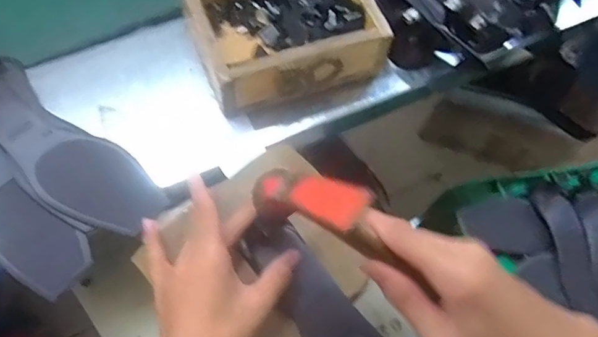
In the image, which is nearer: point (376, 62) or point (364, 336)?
point (364, 336)

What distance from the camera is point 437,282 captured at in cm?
28.3

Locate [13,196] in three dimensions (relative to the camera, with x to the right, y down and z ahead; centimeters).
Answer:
(-27.0, 2.7, 44.0)

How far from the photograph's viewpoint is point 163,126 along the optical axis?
50.5 centimetres

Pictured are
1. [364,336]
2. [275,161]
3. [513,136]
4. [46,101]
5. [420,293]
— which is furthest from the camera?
[513,136]

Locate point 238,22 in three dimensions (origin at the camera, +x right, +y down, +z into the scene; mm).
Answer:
(-69, -161, 549)

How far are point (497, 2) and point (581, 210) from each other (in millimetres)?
336

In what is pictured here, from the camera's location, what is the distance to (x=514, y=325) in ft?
0.933

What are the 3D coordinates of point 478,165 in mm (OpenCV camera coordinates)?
(507, -5, 1423)

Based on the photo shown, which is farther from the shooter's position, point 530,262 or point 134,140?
point 530,262

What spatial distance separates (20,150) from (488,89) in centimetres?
105.5

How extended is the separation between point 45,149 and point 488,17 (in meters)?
0.472

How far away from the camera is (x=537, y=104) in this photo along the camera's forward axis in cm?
118.0

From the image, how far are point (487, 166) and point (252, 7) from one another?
3.462 feet

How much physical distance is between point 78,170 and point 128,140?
60mm

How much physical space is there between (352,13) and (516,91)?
2.612ft

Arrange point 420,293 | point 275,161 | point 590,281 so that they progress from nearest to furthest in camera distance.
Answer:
point 420,293, point 275,161, point 590,281

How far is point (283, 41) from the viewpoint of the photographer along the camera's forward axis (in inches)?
20.75

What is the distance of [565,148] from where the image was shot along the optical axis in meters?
1.237

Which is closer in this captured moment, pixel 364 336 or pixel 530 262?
pixel 364 336

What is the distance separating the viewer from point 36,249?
1.392ft

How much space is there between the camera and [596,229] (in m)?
0.678

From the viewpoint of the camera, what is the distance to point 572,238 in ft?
2.227
